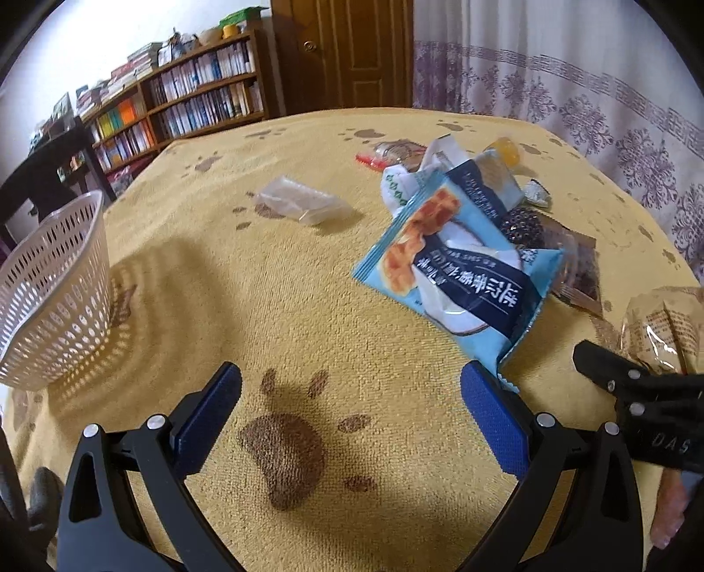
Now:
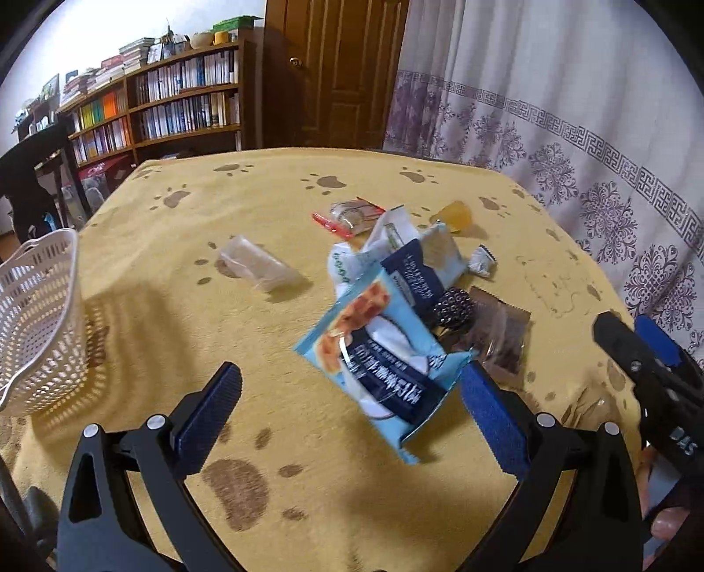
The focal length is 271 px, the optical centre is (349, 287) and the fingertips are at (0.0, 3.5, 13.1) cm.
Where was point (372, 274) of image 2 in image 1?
[436, 182]
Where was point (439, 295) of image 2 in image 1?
[504, 215]
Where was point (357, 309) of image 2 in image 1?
[427, 213]
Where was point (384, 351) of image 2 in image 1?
[464, 254]
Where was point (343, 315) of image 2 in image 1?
[411, 220]
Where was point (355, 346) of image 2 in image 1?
[430, 250]
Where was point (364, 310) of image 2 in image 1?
[434, 214]
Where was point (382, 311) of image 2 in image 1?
[454, 216]
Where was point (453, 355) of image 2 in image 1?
[543, 252]
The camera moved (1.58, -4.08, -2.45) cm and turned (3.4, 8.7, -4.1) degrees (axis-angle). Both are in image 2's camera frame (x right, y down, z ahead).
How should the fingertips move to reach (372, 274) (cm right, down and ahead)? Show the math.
Same point in image 1: (436, 182)
Lens distortion: too large to triangulate
Depth ≈ 17.9 cm
Right of the camera = (x − centre x) × depth ÷ focal length = (372 − 349) × 17.9 ÷ 271 = 1.5 cm
Down from the camera = (y − centre y) × depth ÷ focal length = (274 − 287) × 17.9 ÷ 271 = -0.9 cm
Offset = (right, down, depth) − fingertips = (1.5, -0.9, 17.9) − (0.0, 3.5, 13.1) = (1.5, -4.4, 4.8) cm
Between the fingers? no
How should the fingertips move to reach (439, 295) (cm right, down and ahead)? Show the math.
Same point in image 1: (504, 215)
Lens distortion: too large to triangulate
Depth ≈ 21.6 cm
Right of the camera ≈ 7.4 cm
Down from the camera ≈ 0.6 cm
Offset = (right, down, depth) − fingertips = (7.4, 0.6, 21.6) − (0.0, 3.5, 13.1) = (7.4, -2.9, 8.5) cm
Between the fingers? no
